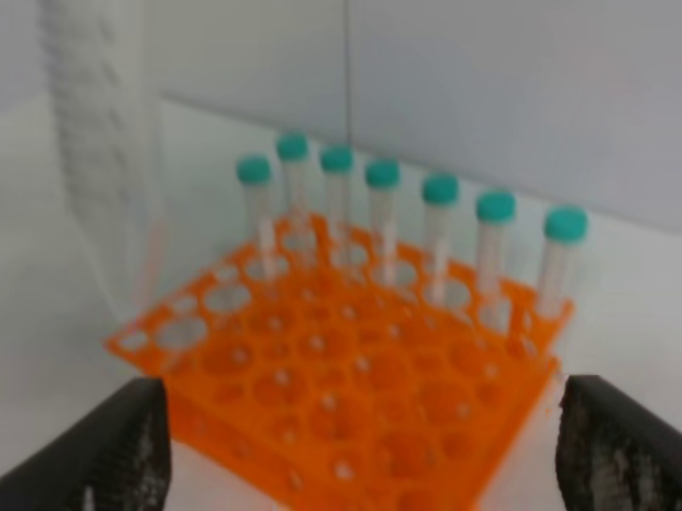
the test tube at <567, 220> L/R of the gripper ... Right
claw tip to the orange rack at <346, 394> distance ... 20.5 cm
depth to the test tube at <567, 220> ... 32.6 cm
